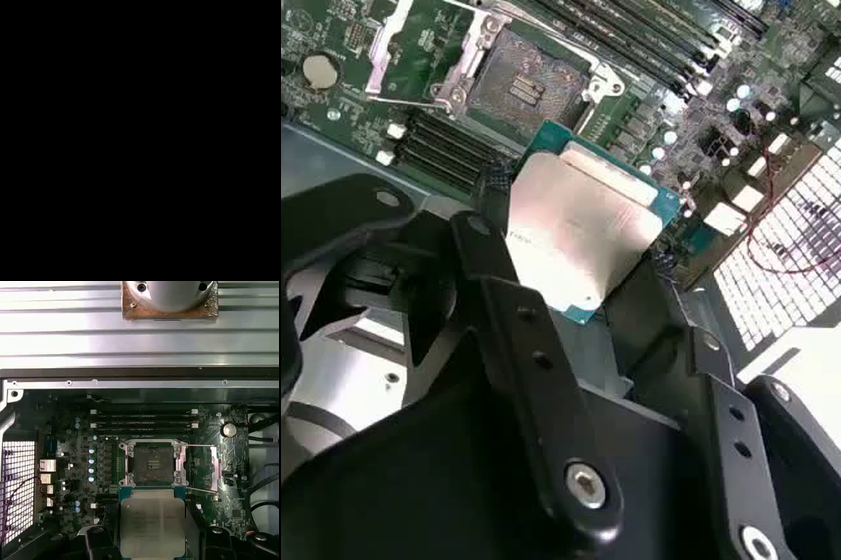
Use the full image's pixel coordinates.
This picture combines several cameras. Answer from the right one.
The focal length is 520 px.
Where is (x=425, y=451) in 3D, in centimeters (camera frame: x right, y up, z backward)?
(-1.7, -2.2, -6.4)

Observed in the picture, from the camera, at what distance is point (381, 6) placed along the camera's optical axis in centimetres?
28.0

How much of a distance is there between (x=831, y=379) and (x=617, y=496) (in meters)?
0.50

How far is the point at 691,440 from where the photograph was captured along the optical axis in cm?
8.9

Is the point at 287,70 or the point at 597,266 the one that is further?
the point at 287,70

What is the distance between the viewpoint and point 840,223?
10.70 inches

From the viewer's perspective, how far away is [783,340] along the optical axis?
25.9cm

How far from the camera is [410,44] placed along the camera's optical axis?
292 millimetres

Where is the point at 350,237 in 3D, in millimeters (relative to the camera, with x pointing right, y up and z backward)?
(-37, 7, -87)

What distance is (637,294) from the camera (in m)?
0.14

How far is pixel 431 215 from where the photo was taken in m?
0.11

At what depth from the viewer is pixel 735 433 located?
88 mm

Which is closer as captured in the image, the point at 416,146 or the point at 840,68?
the point at 840,68

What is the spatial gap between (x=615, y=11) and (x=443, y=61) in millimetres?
103

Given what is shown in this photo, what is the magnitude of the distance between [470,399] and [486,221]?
50 millimetres

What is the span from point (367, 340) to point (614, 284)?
0.13 meters

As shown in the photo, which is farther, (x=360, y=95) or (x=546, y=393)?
(x=360, y=95)
